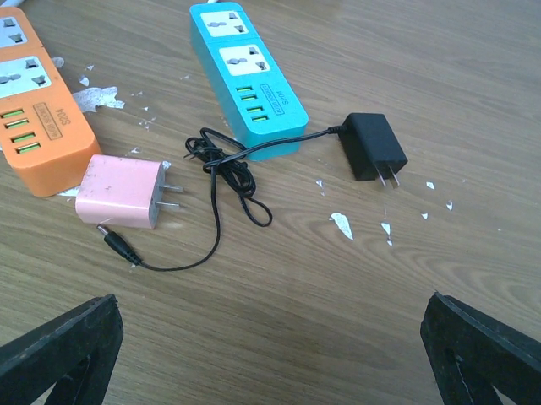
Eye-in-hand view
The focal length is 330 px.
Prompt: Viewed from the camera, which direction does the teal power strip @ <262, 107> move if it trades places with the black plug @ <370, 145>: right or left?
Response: right

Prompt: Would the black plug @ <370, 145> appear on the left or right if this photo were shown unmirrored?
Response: right

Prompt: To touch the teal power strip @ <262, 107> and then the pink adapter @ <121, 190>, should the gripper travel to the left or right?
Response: left

